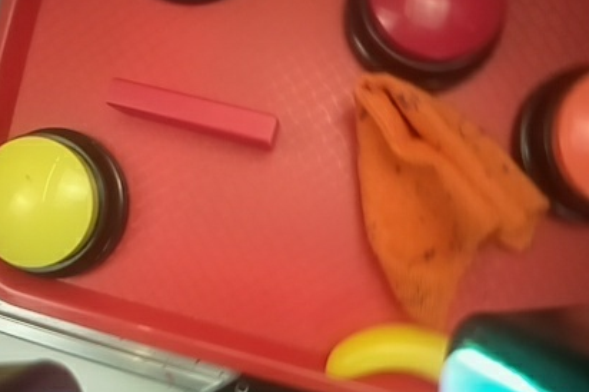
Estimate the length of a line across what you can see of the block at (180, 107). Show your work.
Physical size ≈ 9.0 cm
Edges: (109, 89), (276, 133)
Size in the image = √((276 − 109)² + (133 − 89)²) = 173 px
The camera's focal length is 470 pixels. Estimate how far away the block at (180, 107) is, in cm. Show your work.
Depth = focal length × physical size ÷ size in the image = 470 × 9.0 ÷ 173 = 24.5 cm
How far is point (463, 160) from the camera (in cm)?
21.2
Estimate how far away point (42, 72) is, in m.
0.28
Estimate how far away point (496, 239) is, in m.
0.25
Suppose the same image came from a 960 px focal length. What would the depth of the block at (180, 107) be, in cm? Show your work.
Depth = focal length × physical size ÷ size in the image = 960 × 9.0 ÷ 173 = 49.9 cm
